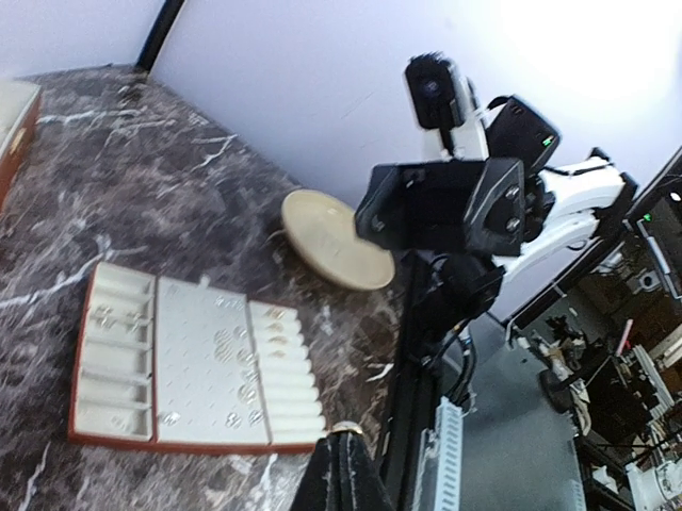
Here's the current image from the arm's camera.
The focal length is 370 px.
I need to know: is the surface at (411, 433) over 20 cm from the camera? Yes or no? yes
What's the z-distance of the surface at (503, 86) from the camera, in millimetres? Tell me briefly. The surface at (503, 86) lies at roughly 553 mm from the camera.
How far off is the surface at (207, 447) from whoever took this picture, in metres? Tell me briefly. From where the picture was taken, the surface at (207, 447) is about 0.227 m away.
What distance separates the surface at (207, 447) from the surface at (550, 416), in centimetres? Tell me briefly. The surface at (207, 447) and the surface at (550, 416) sit about 66.9 cm from each other.
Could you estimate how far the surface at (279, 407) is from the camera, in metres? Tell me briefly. From the lens, the surface at (279, 407) is about 0.287 m away.
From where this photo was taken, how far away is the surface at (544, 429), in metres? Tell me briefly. The surface at (544, 429) sits 0.551 m from the camera.
